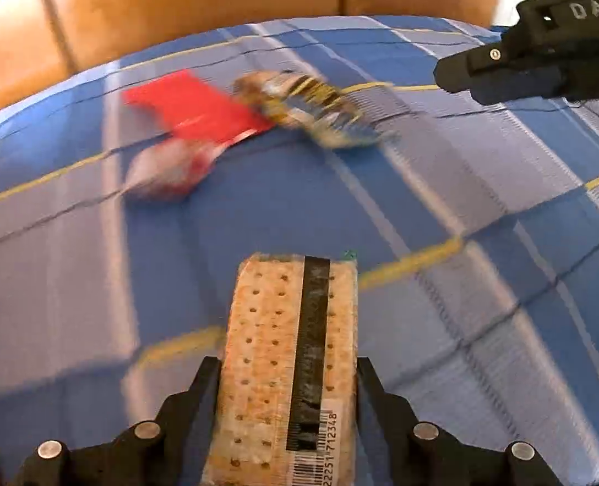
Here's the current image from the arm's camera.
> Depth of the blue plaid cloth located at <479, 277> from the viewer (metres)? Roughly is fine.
0.15 m.
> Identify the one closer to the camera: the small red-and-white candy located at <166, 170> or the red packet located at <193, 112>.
The small red-and-white candy.
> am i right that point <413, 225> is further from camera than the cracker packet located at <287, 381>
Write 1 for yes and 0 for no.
1
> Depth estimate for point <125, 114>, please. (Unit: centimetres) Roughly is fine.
24 cm.
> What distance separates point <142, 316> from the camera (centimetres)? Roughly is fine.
14 cm.
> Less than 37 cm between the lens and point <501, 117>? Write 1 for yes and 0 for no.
1
